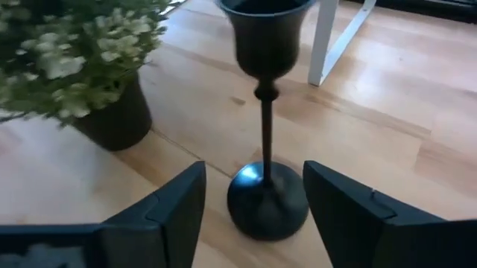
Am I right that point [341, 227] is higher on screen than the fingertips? No
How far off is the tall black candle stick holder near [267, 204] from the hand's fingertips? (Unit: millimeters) About 97 millimeters
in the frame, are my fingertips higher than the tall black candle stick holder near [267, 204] Yes
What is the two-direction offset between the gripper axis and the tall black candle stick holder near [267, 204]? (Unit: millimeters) Right by 12 millimeters / down by 67 millimeters
